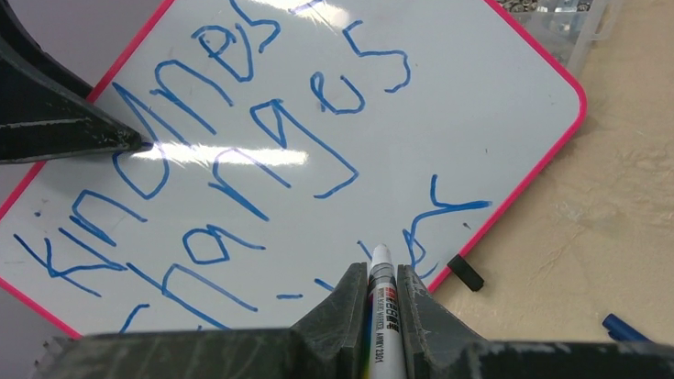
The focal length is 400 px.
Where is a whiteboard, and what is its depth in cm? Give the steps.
Position in the image: (357, 109)
Opposite edges: (49, 162), (567, 139)
Span in the image = sqrt((567 - 49)^2 + (162 - 139)^2) = 519 px
Actual span ≈ 40.2 cm
Distance = focal length * actual span / span in the image = 400 * 40.2 / 519 = 31.0 cm
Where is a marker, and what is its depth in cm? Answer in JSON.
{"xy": [383, 325], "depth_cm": 8.8}
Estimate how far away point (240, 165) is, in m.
0.31
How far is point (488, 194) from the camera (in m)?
0.32
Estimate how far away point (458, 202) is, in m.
0.32
